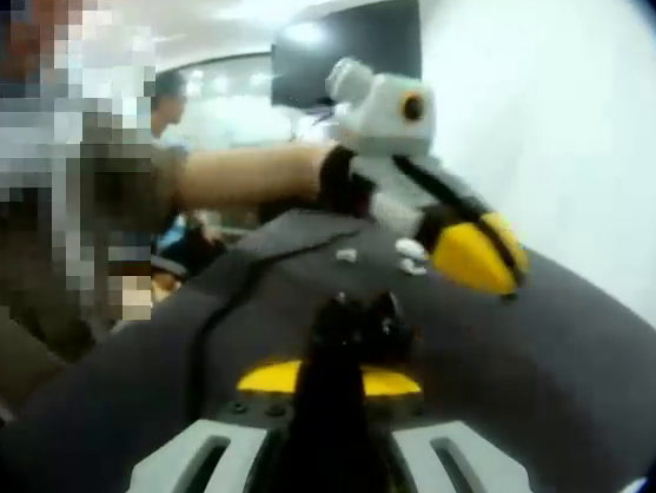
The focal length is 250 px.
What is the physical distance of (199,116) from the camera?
2.52m

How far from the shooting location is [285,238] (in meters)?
0.38

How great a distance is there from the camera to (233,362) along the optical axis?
0.392 feet

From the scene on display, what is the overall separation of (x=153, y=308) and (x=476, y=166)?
1.20 m

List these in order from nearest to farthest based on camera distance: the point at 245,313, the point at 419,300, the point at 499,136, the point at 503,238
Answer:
the point at 503,238 → the point at 245,313 → the point at 419,300 → the point at 499,136

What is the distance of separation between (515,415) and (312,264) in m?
0.24

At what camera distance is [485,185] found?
87.6cm

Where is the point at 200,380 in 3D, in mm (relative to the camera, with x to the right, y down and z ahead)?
(-65, 68, 102)

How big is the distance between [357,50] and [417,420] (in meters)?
0.91

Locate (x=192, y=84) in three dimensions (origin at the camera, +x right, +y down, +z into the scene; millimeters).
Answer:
(-1762, -2116, 2377)

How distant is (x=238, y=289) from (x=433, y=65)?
6.402 feet

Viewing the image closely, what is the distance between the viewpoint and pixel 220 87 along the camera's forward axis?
7.929ft

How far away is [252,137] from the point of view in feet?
8.58

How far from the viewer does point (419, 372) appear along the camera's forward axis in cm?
12.4

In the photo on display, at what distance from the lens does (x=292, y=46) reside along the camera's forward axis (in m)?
0.80

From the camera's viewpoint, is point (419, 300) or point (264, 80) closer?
point (419, 300)

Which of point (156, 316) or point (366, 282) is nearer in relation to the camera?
point (156, 316)

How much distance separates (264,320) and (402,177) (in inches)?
5.45

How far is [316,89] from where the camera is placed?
79.2cm

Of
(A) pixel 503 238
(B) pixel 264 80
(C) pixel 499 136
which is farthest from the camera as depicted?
(B) pixel 264 80

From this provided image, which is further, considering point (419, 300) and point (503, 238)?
point (419, 300)

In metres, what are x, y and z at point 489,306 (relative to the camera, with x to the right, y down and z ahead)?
(0.163, 0.059, 0.208)

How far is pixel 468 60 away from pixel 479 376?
1424mm
